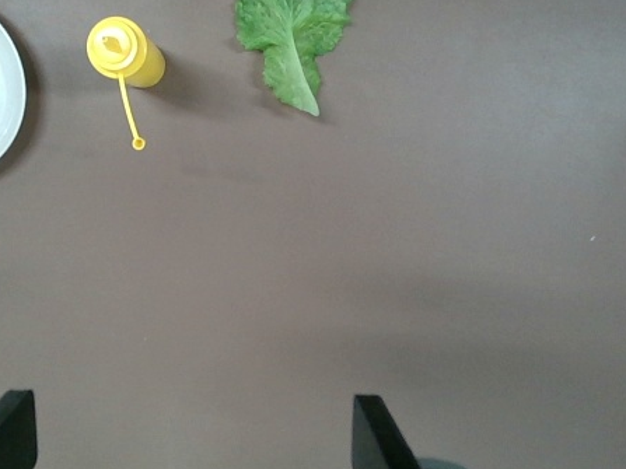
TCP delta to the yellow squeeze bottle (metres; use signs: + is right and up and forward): (-0.07, 0.15, 0.27)
